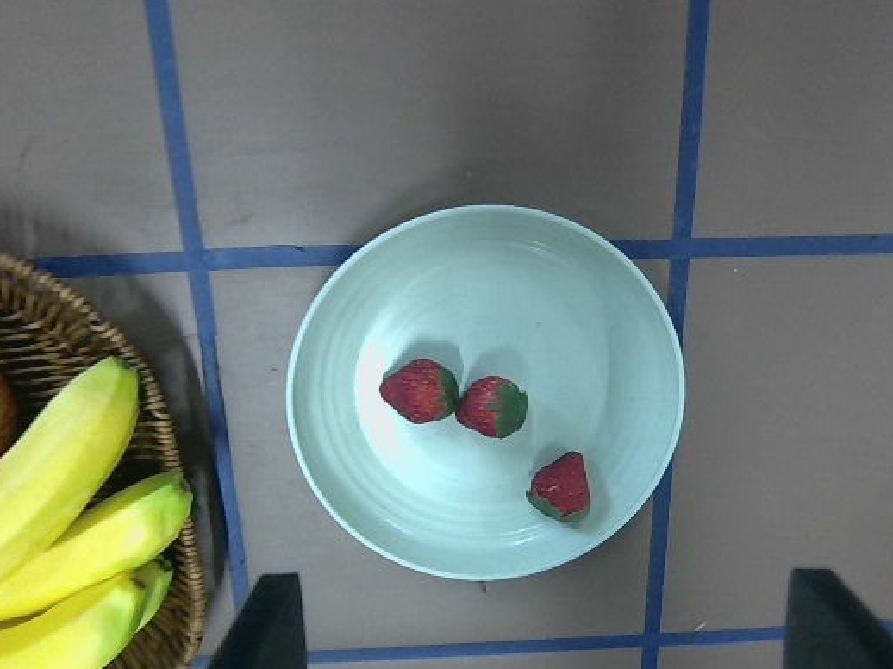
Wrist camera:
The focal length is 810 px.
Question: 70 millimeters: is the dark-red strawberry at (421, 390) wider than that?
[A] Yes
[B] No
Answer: B

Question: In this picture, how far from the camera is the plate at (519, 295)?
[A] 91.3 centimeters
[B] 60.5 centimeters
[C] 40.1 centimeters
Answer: C

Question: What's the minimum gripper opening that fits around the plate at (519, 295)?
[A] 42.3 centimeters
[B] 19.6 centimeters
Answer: B

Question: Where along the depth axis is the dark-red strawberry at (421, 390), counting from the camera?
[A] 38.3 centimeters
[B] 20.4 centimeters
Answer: A

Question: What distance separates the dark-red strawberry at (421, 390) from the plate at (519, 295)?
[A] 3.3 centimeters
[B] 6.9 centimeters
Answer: B

